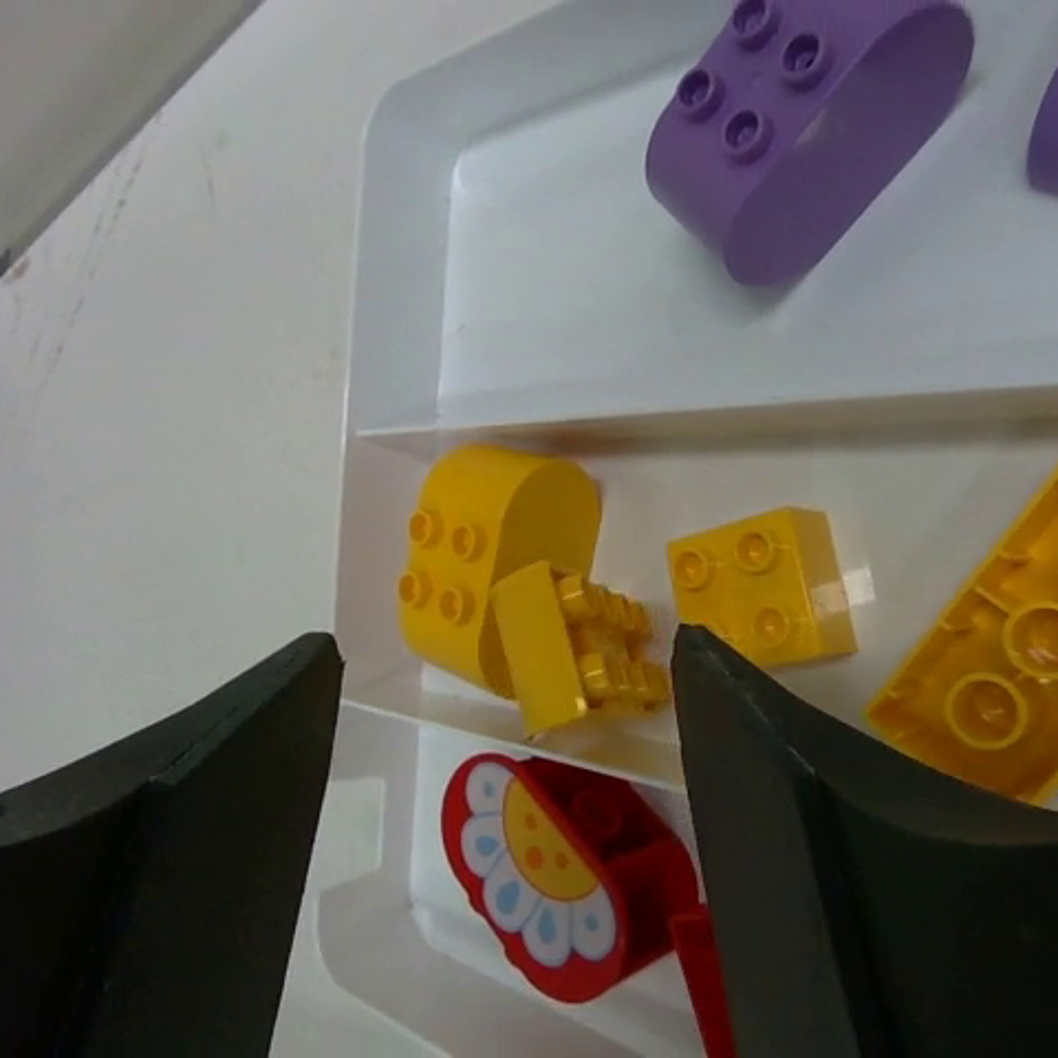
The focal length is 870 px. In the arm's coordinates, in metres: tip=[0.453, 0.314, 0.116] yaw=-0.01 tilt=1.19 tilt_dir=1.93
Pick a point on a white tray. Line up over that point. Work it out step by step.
White tray: at (490, 309)
Where the gripper would land: (736, 656)
Error right in the picture ≈ -0.074 m
Error up in the picture ≈ 0.108 m
Picture right, in the arm's axes = (cos(yaw), sin(yaw)) = (cos(-0.01), sin(-0.01)) = (1.000, -0.010)
Picture up, in the arm's axes = (-sin(yaw), cos(yaw)) = (0.010, 1.000)
Move = error right · picture right + error up · picture up = -0.074 · (1.000, -0.010) + 0.108 · (0.010, 1.000) = (-0.073, 0.109) m
Goal = tip + move = (0.453, 0.314) + (-0.073, 0.109) = (0.380, 0.423) m
Distance to move = √((-0.073)² + 0.109²) = 0.131 m
Lined up before moving (within 0.02 m)? 0.131 ≥ 0.02, so no
